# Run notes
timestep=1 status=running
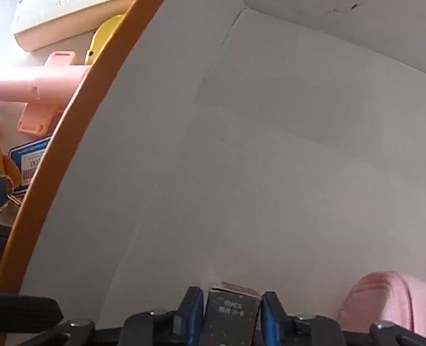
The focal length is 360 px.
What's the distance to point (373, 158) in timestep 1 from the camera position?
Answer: 22.1 centimetres
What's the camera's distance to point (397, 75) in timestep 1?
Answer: 23.7 centimetres
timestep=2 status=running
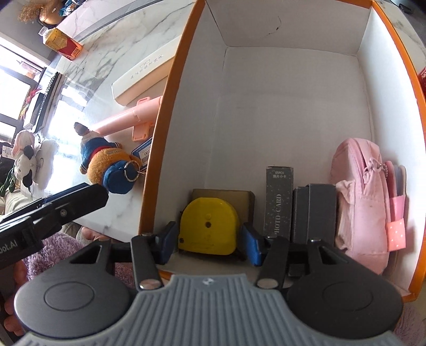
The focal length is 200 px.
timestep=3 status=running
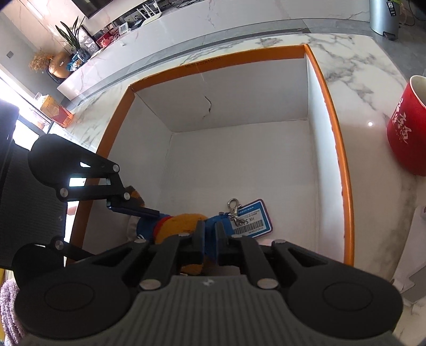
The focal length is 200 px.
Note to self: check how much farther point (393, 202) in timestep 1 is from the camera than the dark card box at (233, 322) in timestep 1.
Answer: 8.0 centimetres
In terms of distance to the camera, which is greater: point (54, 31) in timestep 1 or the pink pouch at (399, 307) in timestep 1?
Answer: point (54, 31) in timestep 1
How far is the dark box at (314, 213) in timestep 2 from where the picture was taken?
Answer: 13.2 centimetres
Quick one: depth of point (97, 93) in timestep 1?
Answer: 13.9 centimetres
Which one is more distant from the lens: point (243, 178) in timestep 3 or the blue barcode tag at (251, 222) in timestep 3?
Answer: point (243, 178) in timestep 3
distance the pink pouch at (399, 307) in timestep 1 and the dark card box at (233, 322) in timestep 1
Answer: 7.3 centimetres
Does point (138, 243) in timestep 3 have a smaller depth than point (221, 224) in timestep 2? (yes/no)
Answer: yes
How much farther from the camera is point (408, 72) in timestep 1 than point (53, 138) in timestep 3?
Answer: 10.8 centimetres
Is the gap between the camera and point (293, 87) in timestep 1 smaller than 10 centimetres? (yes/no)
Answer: no
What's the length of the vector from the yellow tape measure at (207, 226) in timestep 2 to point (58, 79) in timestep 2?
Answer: 70.2 centimetres
